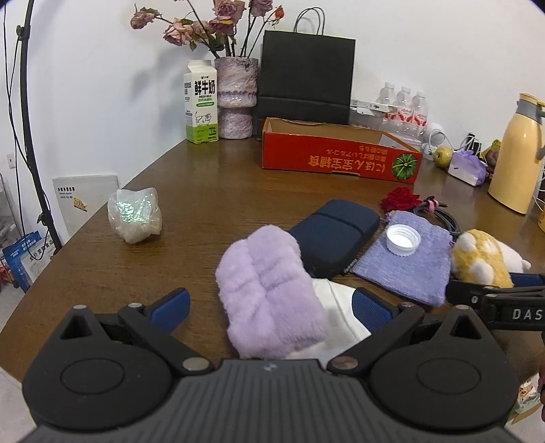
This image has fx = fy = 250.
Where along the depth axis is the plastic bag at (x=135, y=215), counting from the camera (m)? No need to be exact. 0.23 metres.
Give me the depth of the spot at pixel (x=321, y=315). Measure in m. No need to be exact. 0.13 metres.
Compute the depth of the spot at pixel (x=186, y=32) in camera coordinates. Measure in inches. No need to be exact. 18 inches.
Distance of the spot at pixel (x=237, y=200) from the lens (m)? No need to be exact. 0.36 metres.
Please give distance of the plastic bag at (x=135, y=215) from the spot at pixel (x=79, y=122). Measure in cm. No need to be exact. 91 centimetres.
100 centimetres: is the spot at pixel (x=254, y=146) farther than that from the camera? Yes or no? No.
